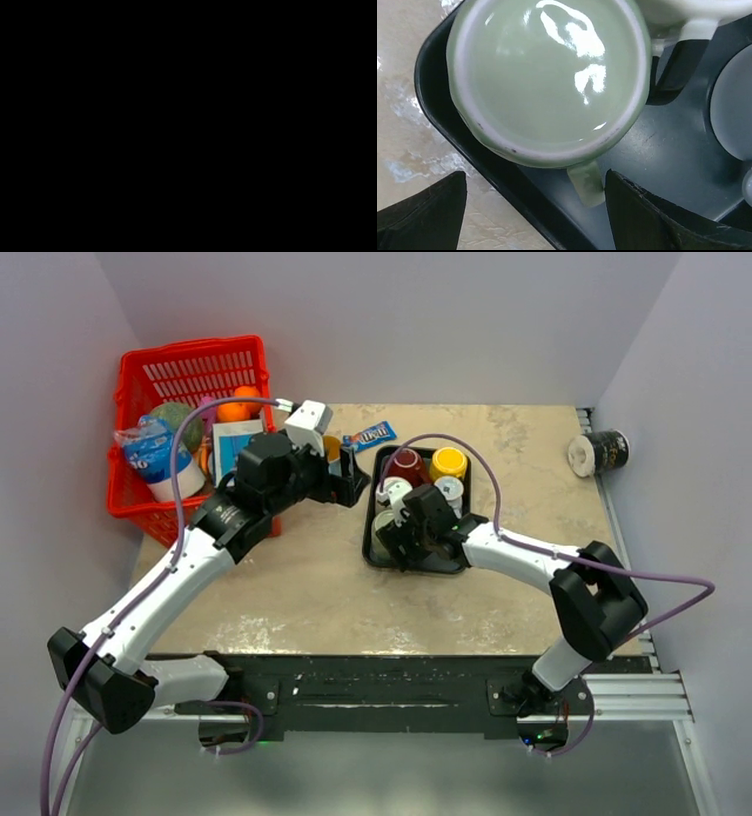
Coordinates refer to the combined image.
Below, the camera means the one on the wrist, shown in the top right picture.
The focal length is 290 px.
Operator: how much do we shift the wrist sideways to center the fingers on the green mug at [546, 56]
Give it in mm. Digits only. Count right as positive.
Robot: +5
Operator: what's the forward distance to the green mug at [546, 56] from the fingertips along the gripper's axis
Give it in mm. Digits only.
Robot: 10
